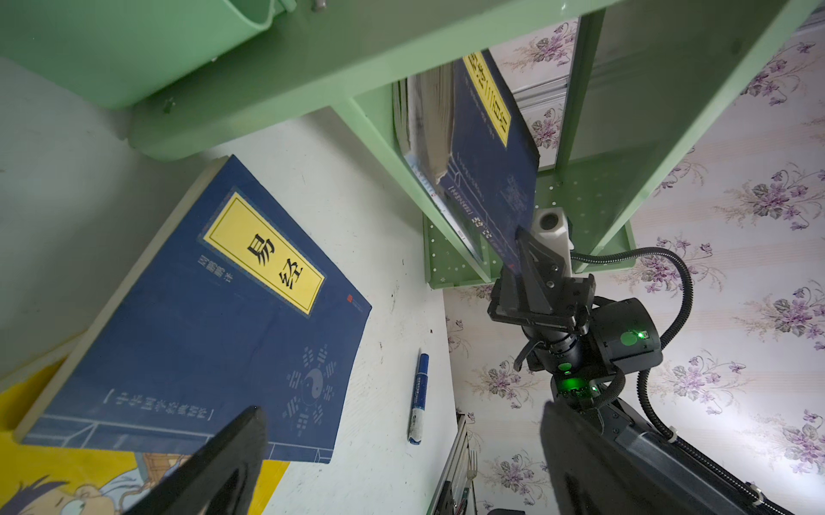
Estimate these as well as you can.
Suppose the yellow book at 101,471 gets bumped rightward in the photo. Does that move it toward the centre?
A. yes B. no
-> A
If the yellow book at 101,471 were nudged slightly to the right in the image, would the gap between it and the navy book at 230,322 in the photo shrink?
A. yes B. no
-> A
